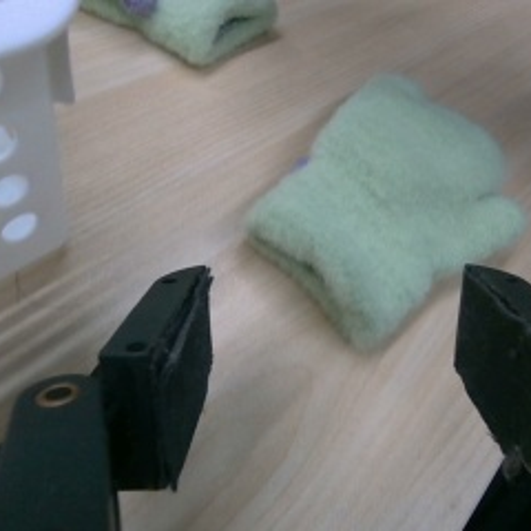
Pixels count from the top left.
Input: Suppose you trimmed away the right half of the picture. Would most of the plain-side mitten remain?
Output: no
Input: With sorted(objs, key=lambda o: -o.x), would the plain-side mitten appear before or after a detection at the image's centre column?
Output: before
